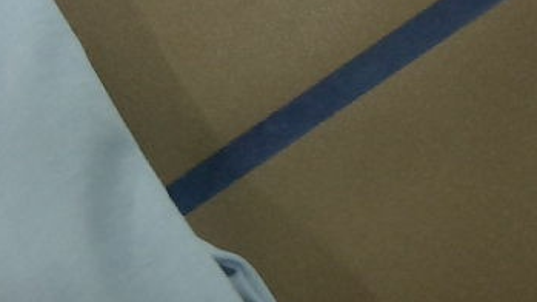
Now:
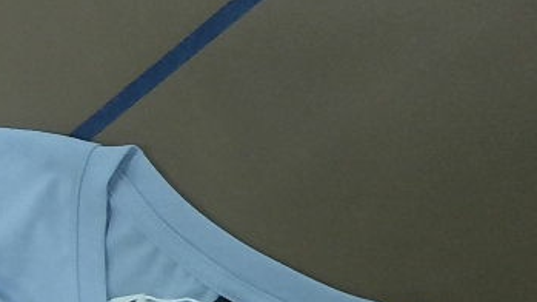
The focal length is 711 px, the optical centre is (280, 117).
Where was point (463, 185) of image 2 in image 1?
out of view
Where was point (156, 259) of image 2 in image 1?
out of view
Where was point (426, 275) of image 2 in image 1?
out of view
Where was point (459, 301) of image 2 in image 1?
out of view
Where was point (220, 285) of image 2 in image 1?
out of view
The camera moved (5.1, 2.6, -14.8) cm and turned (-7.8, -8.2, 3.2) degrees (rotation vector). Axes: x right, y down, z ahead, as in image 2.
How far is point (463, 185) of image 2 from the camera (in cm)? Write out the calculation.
Same point in image 1: out of view, so can't triangulate
Estimated depth ≈ 29.1 cm
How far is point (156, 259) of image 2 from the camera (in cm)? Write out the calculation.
Same point in image 1: out of view, so can't triangulate
Estimated depth ≈ 33.5 cm
